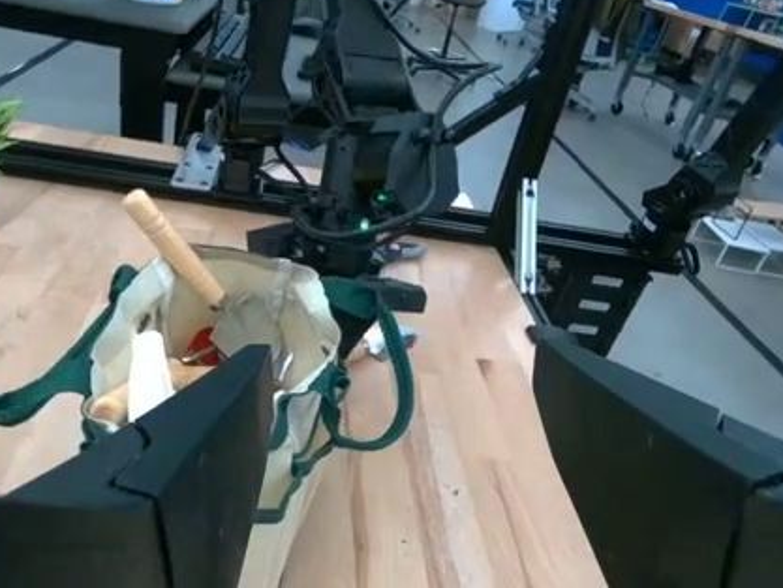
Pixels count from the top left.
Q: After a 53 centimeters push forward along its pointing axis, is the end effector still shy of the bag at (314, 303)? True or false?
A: false
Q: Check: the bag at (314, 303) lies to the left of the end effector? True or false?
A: true
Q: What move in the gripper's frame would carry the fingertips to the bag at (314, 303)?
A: left 2.9 centimeters, down 10.8 centimeters, forward 26.4 centimeters
